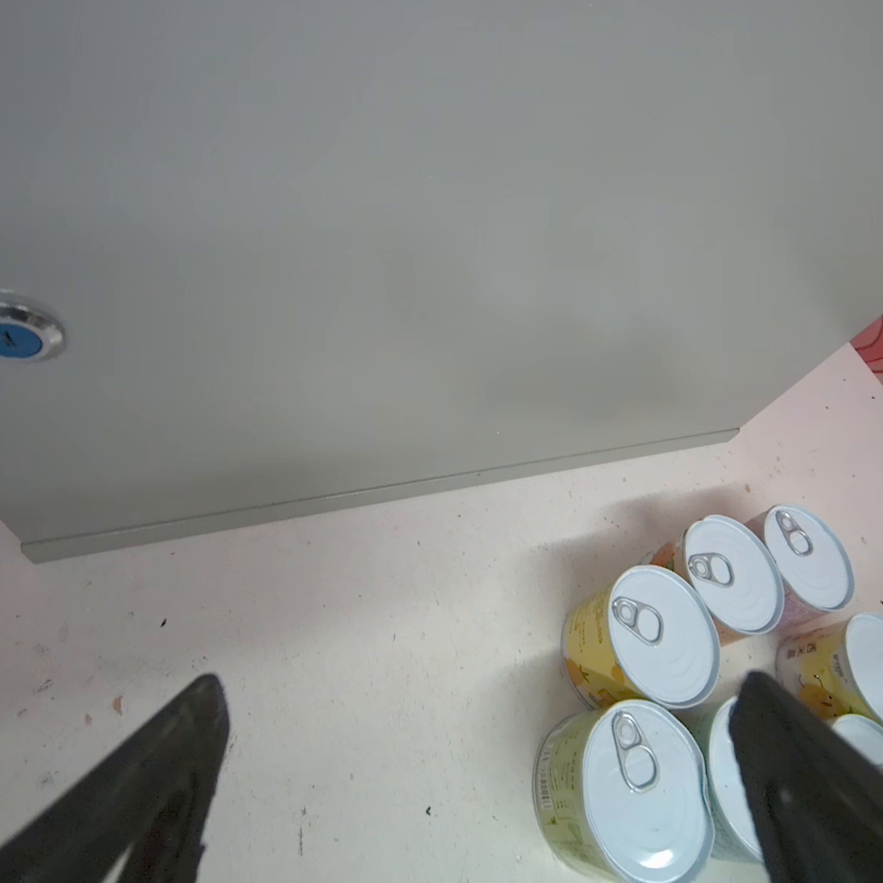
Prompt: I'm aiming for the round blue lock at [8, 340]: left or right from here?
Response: left

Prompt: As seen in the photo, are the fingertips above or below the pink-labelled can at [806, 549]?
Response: below

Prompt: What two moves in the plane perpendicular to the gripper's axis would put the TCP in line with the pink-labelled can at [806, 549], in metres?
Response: right by 0.243 metres, then down by 0.166 metres

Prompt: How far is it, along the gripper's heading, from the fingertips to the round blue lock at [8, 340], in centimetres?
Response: 9.4 centimetres

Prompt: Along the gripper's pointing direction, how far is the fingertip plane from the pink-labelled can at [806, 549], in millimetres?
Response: 231 millimetres

